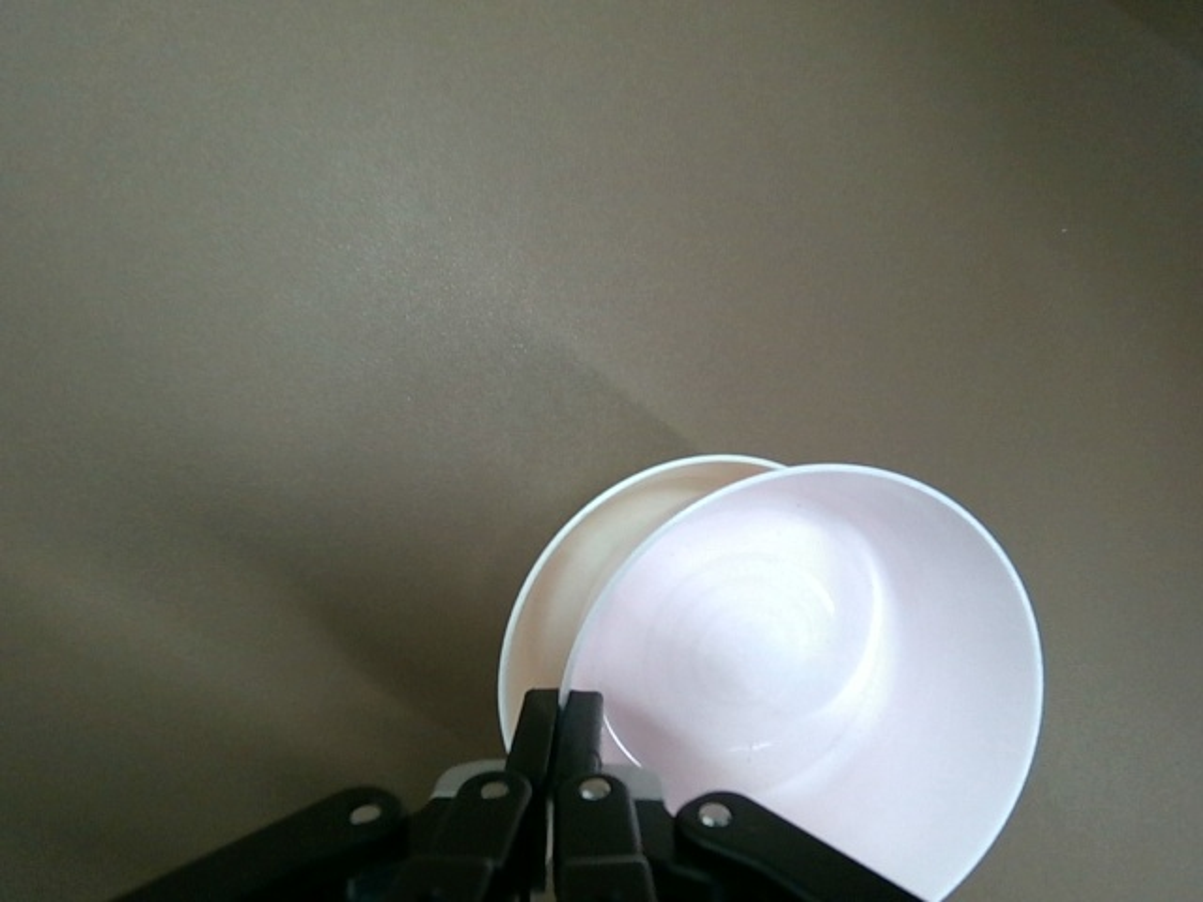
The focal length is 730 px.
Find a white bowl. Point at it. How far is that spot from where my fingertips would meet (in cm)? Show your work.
Where the fingertips would meet: at (561, 734), depth ≈ 16.4 cm
White bowl: at (812, 647), depth ≈ 20.8 cm
Ahead = object depth - fingertip depth = 20.8 - 16.4 = 4.4 cm
Right of the fingertips ≈ 6.9 cm
Down from the fingertips ≈ -0.8 cm
Distance = √(ahead² + right² + down²) = √(4.4² + 6.9² + (-0.8)²) = 8.2 cm
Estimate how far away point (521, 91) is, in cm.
22.5
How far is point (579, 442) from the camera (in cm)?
23.3
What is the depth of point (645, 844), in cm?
10.9
